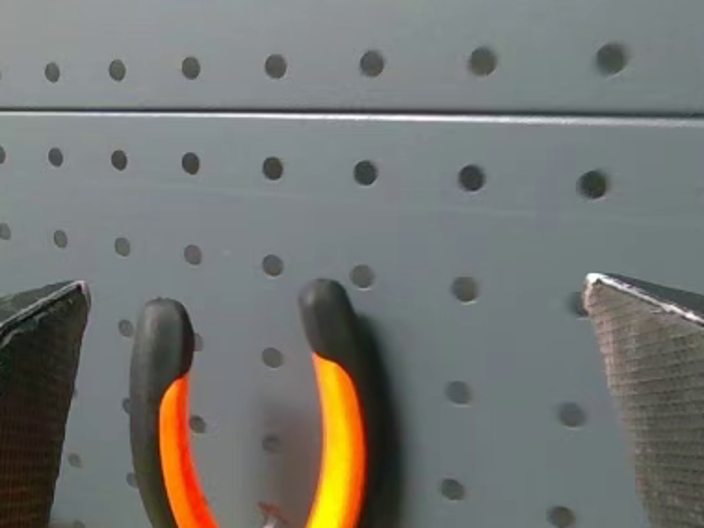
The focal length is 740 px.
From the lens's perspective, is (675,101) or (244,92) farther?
(244,92)

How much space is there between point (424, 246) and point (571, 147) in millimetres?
42

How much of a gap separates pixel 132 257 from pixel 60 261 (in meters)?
0.032

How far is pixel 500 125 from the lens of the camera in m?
0.175

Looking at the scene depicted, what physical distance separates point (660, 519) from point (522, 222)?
95 mm

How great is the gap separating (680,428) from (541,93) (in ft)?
0.333

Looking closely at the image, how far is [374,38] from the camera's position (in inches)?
7.18

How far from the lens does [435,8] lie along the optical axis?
175mm

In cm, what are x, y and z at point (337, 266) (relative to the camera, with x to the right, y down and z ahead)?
(-0.4, 0.1, 19.8)

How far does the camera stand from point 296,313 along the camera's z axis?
206 mm

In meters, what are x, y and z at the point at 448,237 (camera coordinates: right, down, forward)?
(0.023, -0.007, 0.185)

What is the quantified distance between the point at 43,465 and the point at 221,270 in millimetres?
136

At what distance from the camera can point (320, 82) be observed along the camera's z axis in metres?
0.190

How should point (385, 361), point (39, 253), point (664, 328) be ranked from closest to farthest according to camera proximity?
point (664, 328) < point (385, 361) < point (39, 253)

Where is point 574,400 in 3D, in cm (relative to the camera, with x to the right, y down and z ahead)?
(5.2, 3.2, 18.0)

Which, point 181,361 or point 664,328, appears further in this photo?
point 181,361

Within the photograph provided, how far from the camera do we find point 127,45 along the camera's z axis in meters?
0.211

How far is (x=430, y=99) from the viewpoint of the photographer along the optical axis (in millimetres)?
180

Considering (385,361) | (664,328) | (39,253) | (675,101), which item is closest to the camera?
(664,328)

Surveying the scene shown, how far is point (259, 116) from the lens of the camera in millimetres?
199

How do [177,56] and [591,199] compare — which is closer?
[591,199]

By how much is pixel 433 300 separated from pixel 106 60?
122mm

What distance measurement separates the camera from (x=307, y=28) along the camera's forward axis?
0.618 feet
